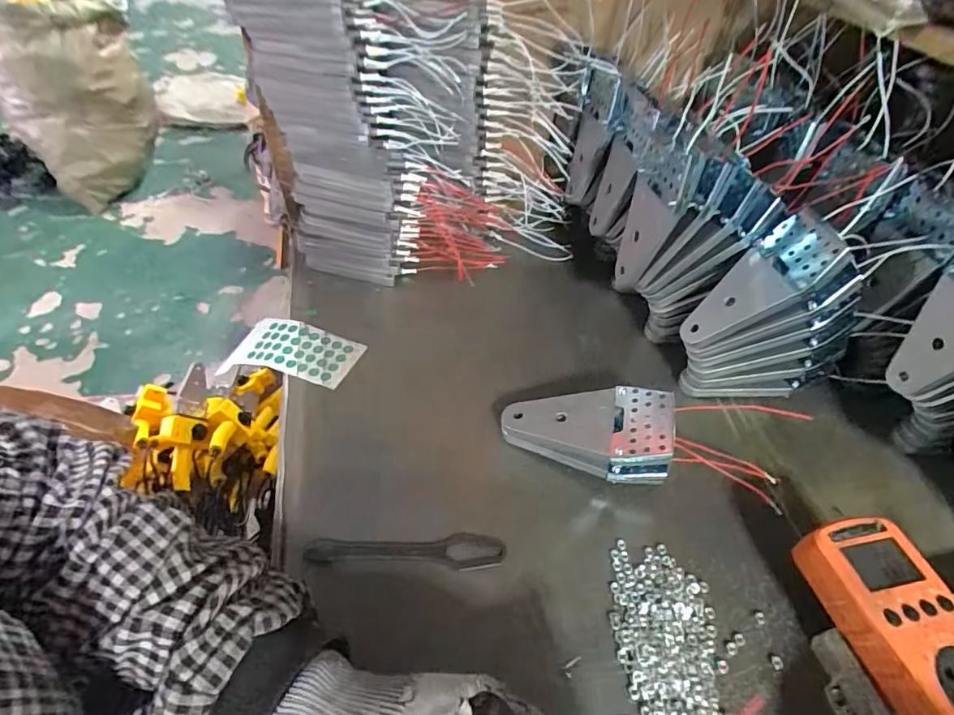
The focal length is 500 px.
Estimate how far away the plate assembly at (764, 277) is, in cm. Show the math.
Opposite edges: (686, 346), (827, 224)
Actual span across the view ≈ 15.6 cm
Span in the image = √((827 - 686)² + (346 - 224)²) = 186 px
Distance from the camera = focal length · actual span / span in the image = 500 · 15.6 / 186 = 41.9 cm
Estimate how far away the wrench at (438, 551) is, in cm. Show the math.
Opposite edges: (304, 551), (506, 551)
Actual span across the view ≈ 14.8 cm
Span in the image = 506 - 304 = 202 px
Distance from the camera = focal length · actual span / span in the image = 500 · 14.8 / 202 = 36.6 cm
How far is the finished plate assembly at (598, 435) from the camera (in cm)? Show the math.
Opposite edges: (502, 435), (675, 435)
Actual span across the view ≈ 14.0 cm
Span in the image = 675 - 502 = 173 px
Distance from the camera = focal length · actual span / span in the image = 500 · 14.0 / 173 = 40.5 cm
